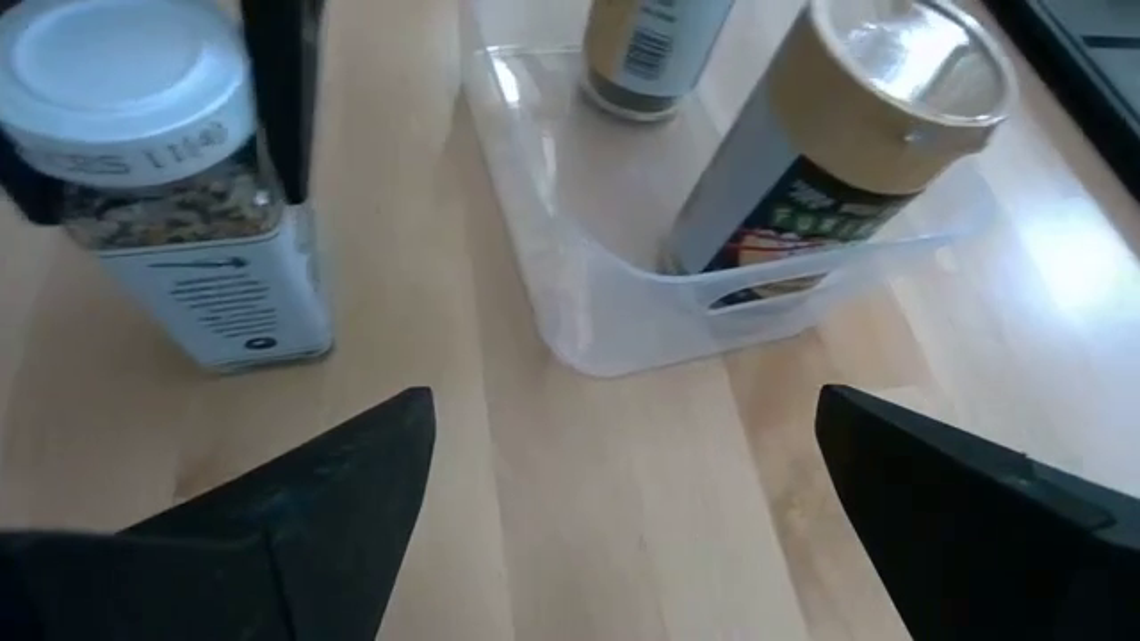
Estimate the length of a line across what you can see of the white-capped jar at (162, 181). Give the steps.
Real span ≈ 4.0 cm
Edges: (61, 220), (257, 145)
Span in pixels = √((257 - 61)² + (220 - 145)²) = 210 px
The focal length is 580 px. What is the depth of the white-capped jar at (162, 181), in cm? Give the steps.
Depth = focal length · real span / span in pixels = 580 · 4.0 / 210 = 11.0 cm
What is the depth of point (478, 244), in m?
0.23
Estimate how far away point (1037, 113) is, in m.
0.36
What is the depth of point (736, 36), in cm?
33.8
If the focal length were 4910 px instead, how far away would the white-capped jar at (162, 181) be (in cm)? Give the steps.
Depth = focal length · real span / span in pixels = 4910 · 4.0 / 210 = 93.5 cm
